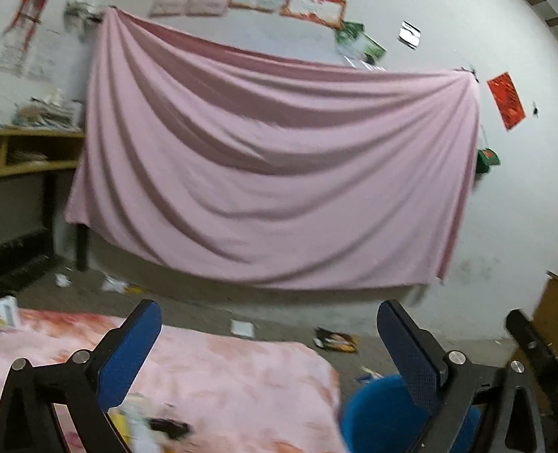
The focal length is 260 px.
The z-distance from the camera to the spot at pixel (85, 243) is 102.7 centimetres.
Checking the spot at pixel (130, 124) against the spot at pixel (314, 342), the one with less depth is the spot at pixel (130, 124).
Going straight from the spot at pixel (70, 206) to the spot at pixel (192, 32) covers 93.6 centimetres.
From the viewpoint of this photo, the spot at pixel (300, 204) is 100.1 centimetres away.
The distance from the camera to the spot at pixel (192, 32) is 85.2 centimetres.
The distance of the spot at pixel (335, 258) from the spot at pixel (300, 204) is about 25.8 centimetres.
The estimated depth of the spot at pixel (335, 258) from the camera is 102.3 centimetres.
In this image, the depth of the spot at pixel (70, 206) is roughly 84.8 centimetres.
